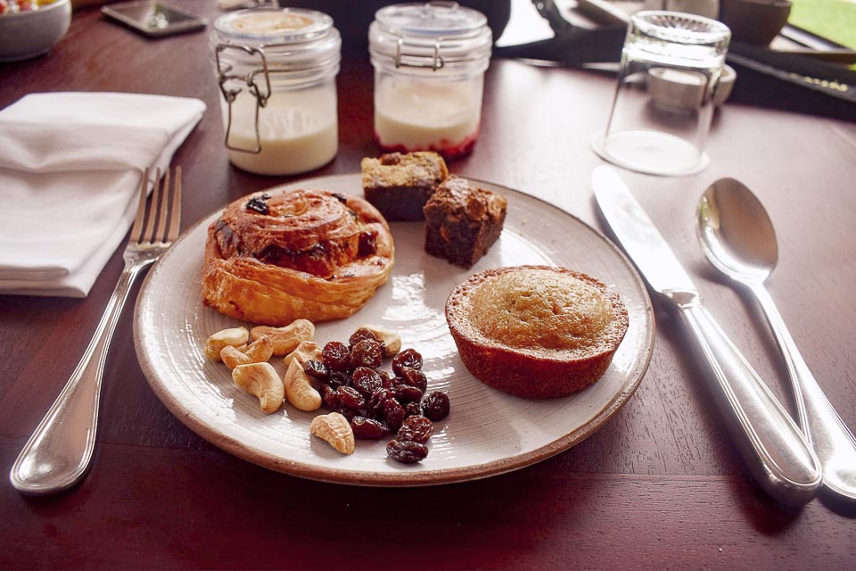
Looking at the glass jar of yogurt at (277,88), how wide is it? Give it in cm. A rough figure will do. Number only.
7
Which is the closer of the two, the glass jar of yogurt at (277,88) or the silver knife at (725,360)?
silver knife
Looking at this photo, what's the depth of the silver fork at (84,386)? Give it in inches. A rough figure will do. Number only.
13
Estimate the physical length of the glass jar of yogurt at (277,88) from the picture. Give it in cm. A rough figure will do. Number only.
10
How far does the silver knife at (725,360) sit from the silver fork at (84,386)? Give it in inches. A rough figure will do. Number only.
10
